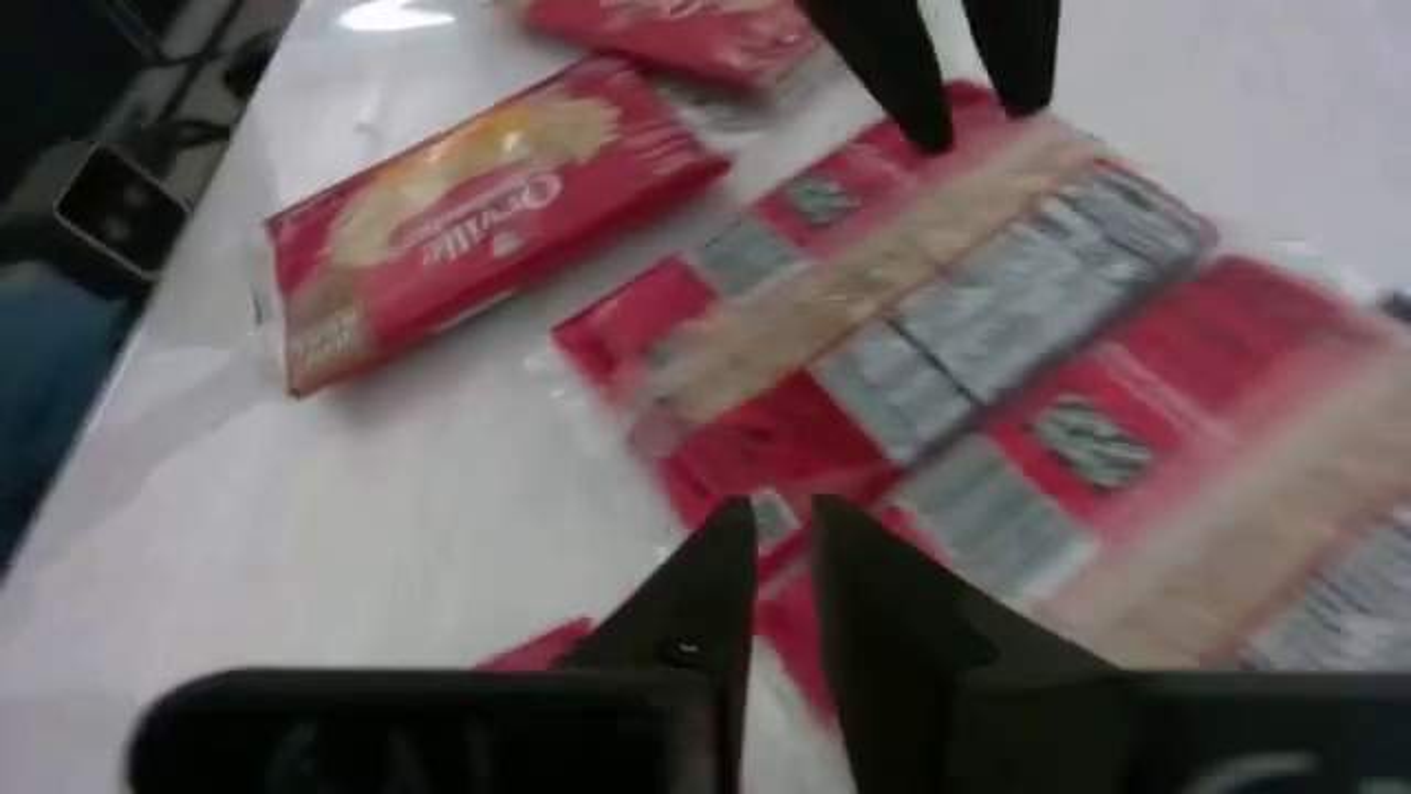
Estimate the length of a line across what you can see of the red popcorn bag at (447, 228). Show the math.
Physical size ≈ 14.7 cm
Endpoints: (285, 310), (670, 116)
Apparent size = sqrt((670 - 285)^2 + (310 - 116)^2) = 431 px
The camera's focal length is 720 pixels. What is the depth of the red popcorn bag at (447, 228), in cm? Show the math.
Distance from the camera = focal length * physical size / apparent size = 720 * 14.7 / 431 = 24.6 cm
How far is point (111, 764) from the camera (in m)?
0.186
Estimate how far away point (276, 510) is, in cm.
21.7
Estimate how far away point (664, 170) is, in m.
0.236
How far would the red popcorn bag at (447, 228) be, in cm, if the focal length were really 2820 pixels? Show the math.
Distance from the camera = focal length * physical size / apparent size = 2820 * 14.7 / 431 = 96.2 cm
